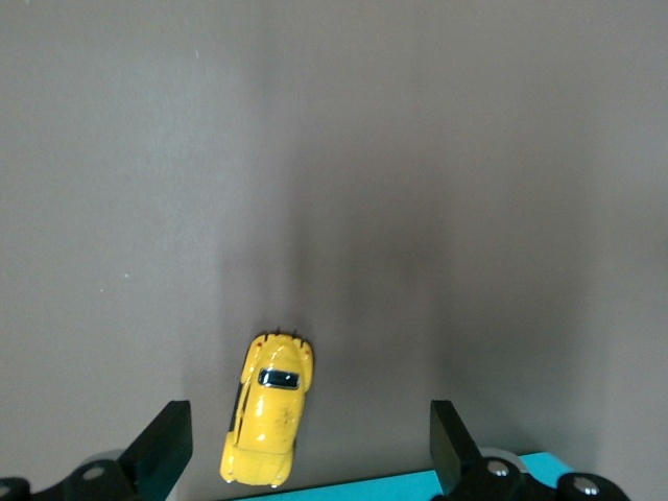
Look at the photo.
| gripper tip distance to the yellow beetle car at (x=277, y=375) (inches) | 3.9 |
